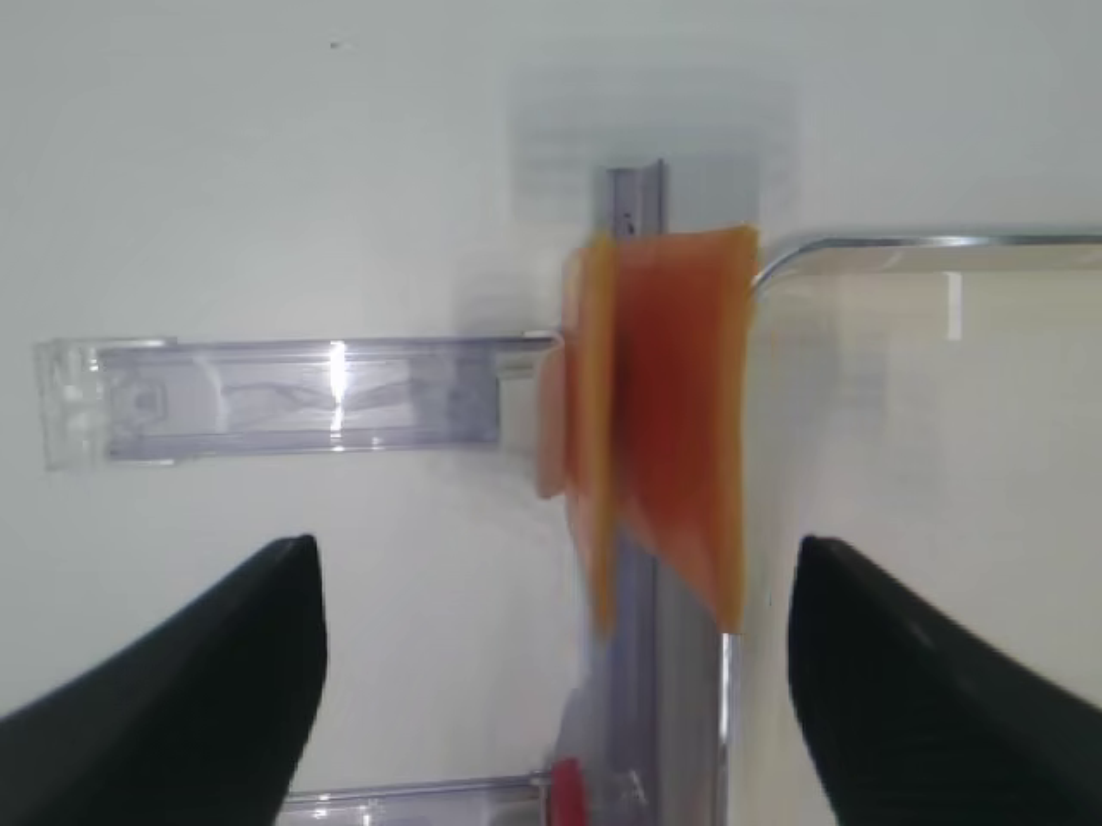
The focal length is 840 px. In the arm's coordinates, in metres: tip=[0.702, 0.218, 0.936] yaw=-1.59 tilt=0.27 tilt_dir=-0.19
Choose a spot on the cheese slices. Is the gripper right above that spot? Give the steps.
Cheese slices: at (663, 413)
Going straight down, the gripper lands at: (536, 450)
Error right in the picture ≈ 0.031 m
Error up in the picture ≈ 0.010 m
Picture right, in the arm's axes = (cos(yaw), sin(yaw)) = (cos(-1.59), sin(-1.59)) = (-0.019, -1.000)
Picture up, in the arm's axes = (-sin(yaw), cos(yaw)) = (1.000, -0.019)
Move = error right × picture right + error up × picture up = 0.031 × (-0.019, -1.000) + 0.010 × (1.000, -0.019) = (0.009, -0.031) m
New position = tip + move = (0.702, 0.218) + (0.009, -0.031) = (0.711, 0.187) m
Length of the move = √(0.009² + (-0.031)²) = 0.032 m
Lined up (within 0.02 m)? 0.032 ≥ 0.02, so no
